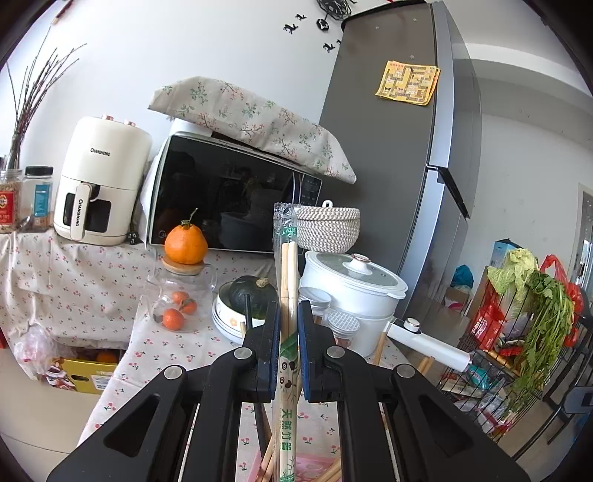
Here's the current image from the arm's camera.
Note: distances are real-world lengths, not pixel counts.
dist pixel (195,109) to pixel (244,299) = 39 cm
pixel (145,183) distance from pixel (332,65) = 109 cm
pixel (249,292) depth (from camera) = 42 cm
farther item, pixel (244,299) vs pixel (256,362) = pixel (244,299)
d_depth(pixel (383,95), pixel (145,183)) = 20 cm
pixel (249,292) ↔ pixel (383,95) distance = 84 cm
distance from camera to pixel (195,109) = 36 cm
